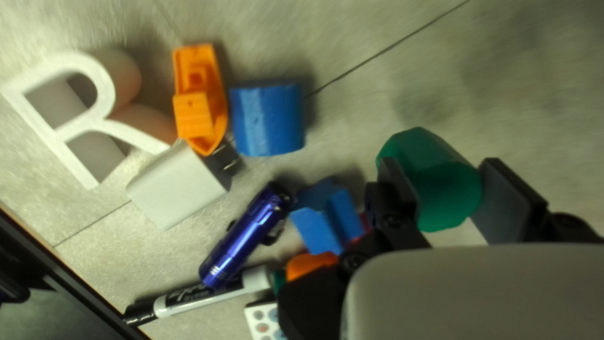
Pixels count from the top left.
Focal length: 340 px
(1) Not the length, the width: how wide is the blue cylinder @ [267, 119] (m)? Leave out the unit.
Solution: 0.042
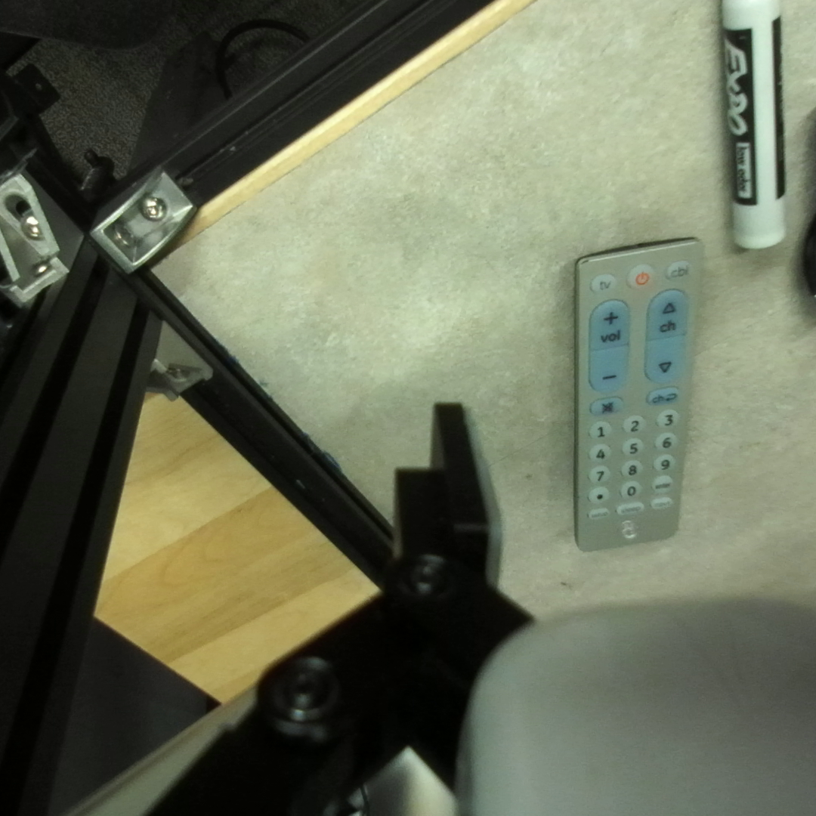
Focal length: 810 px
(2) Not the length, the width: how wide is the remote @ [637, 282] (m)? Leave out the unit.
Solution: 0.049
